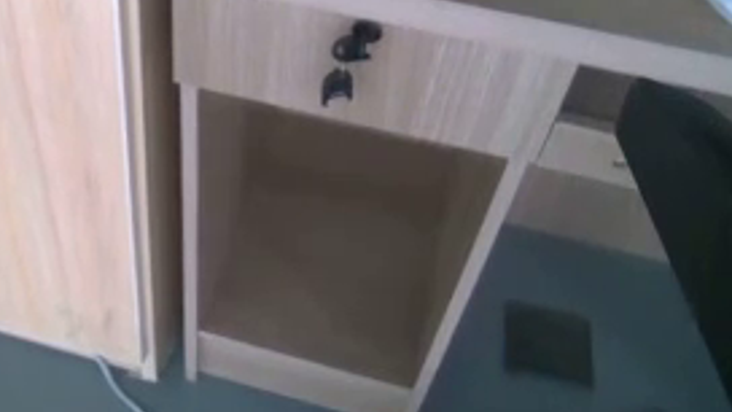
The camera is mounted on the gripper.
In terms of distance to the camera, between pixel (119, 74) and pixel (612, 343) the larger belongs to pixel (612, 343).
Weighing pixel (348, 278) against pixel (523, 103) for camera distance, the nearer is pixel (523, 103).
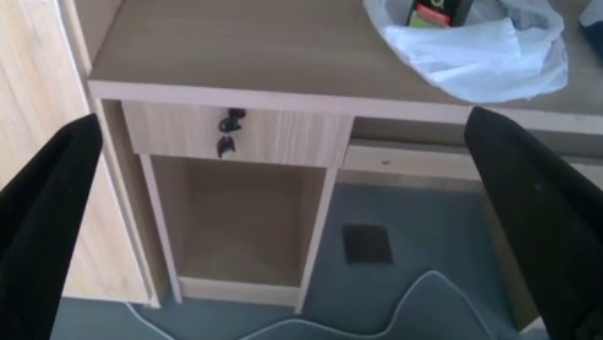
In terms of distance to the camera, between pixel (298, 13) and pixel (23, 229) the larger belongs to pixel (298, 13).
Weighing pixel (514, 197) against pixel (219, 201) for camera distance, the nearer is pixel (514, 197).
